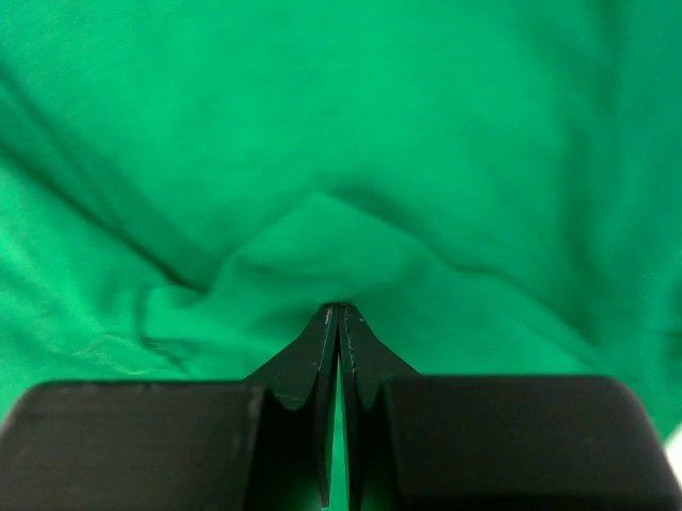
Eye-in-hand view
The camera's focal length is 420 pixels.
Estimate depth: the cloth near (320, 245). Answer in centimeters.
Answer:
14.4
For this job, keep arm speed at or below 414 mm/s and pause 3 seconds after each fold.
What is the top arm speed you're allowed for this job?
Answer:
414 mm/s
How far is the surface at (176, 162) from where the picture was taken, in centimeters?
Answer:
13.6
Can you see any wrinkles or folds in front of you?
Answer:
Yes
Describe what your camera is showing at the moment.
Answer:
A wrinkled bright green cloth fills most of the view, with the dark fingers of the gripper meeting at the bottom and a small white patch in the lower right corner.
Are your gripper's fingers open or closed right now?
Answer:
Closed, or very nearly
